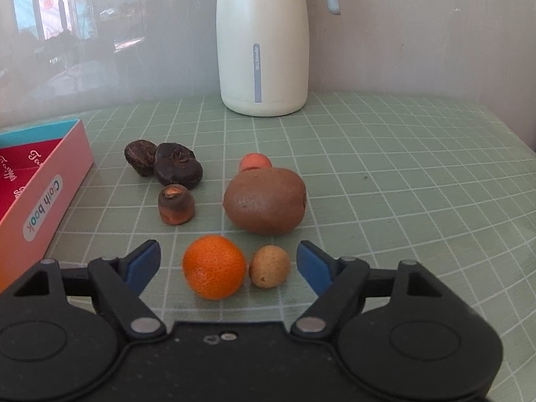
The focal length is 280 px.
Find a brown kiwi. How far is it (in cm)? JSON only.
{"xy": [265, 201], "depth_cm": 18.5}
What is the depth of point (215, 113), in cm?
39.8
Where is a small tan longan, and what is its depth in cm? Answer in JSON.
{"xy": [269, 266], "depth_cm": 15.9}
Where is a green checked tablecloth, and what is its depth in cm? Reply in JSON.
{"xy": [404, 186], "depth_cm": 23.8}
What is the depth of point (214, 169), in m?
0.282
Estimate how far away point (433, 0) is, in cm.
34.3
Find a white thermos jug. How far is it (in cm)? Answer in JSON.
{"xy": [262, 24], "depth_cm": 30.2}
